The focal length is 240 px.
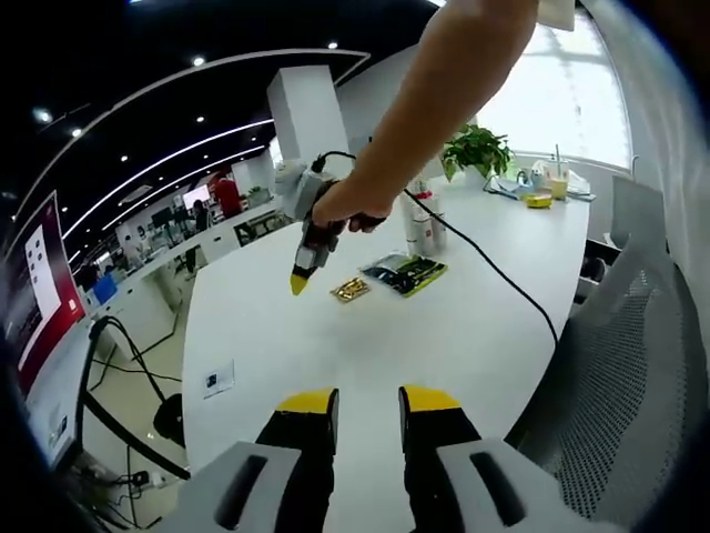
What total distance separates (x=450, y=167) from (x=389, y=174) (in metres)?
1.070

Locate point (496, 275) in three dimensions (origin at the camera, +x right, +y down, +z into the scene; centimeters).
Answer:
(23.4, -0.7, 37.3)

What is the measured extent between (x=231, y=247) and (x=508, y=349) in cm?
241.9

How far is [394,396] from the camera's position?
8.93 inches

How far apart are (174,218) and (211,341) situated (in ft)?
18.877

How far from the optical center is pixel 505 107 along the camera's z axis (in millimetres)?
1589

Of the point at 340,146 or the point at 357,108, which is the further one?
the point at 357,108

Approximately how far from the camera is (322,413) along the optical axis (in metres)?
0.085

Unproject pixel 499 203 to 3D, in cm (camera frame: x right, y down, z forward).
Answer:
(50.9, -28.8, 75.1)

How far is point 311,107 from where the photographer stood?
227.1 centimetres

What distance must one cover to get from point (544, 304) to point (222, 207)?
14.948ft

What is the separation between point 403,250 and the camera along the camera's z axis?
1.779 feet

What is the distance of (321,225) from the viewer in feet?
0.982

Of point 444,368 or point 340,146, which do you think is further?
point 340,146

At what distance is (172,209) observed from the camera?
157.59 inches

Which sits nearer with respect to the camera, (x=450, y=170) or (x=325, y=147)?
(x=450, y=170)

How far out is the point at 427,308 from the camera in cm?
34.5

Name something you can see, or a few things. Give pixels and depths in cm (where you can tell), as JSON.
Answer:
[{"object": "white table", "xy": [333, 344], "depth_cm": 31.9}, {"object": "potted plant", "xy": [477, 149], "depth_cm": 86.3}, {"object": "gold sachet", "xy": [352, 290], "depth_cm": 43.7}, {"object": "mesh chair", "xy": [621, 366]}, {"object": "black cable", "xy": [496, 267]}]
